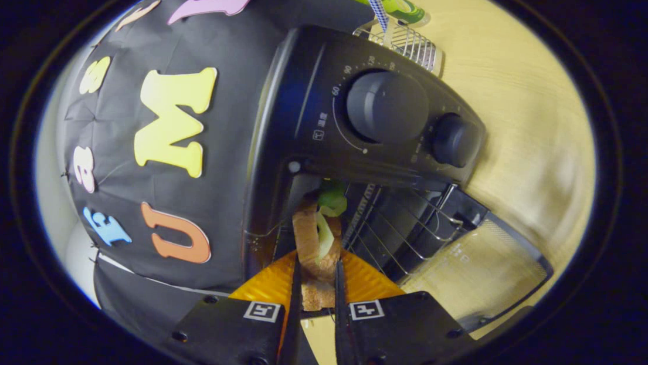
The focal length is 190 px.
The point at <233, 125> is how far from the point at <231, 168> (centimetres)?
Approx. 13.7cm
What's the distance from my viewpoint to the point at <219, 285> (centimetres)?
Approx. 57.8cm
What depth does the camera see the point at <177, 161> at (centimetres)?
Approx. 43.0cm
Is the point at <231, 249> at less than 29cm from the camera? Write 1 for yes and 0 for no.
0
